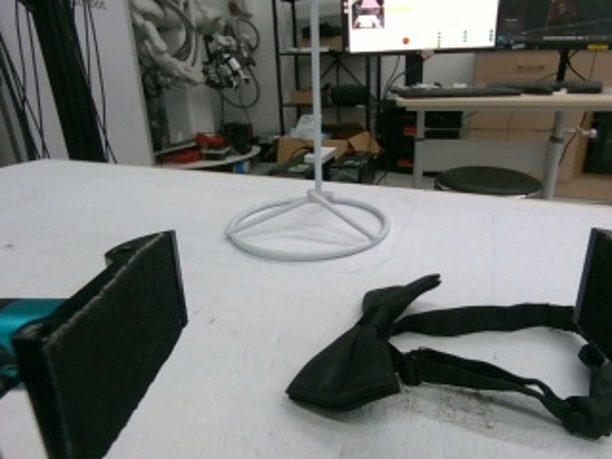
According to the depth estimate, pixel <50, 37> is 1.29 m from the camera.
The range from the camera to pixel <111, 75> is 2.45 m.
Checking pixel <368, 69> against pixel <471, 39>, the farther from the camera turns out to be pixel <368, 69>.
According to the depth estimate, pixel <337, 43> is 2.94 m from the camera.
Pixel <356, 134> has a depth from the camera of 2.71 m.
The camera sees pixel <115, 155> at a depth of 2.55 m.
